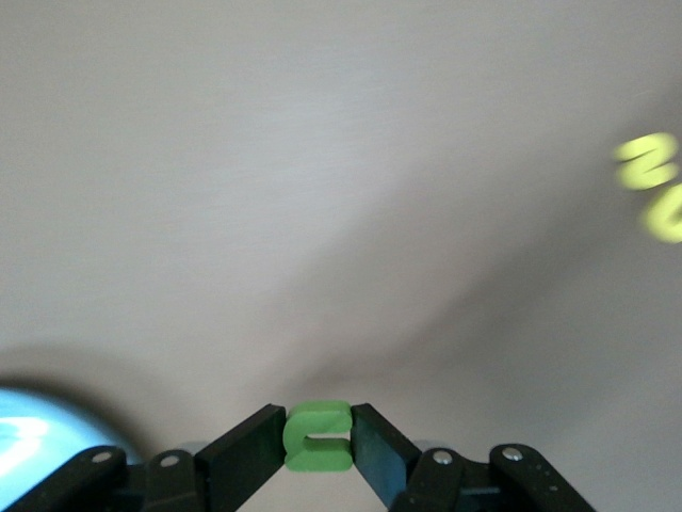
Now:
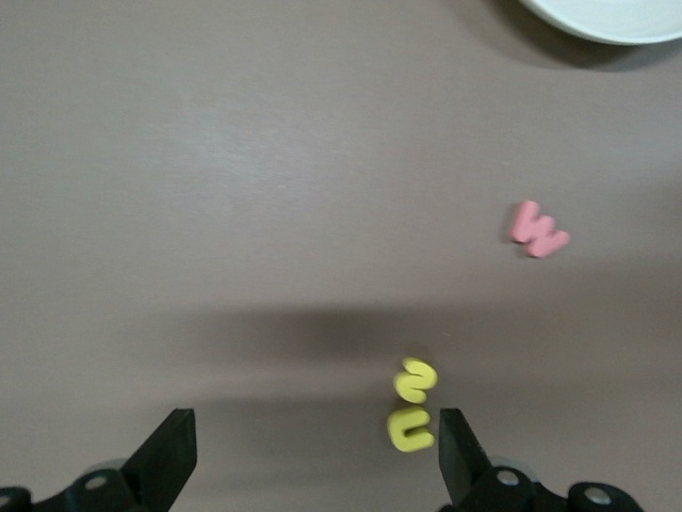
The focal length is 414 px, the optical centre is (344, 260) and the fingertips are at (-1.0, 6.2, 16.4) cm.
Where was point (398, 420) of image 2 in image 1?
[653, 212]
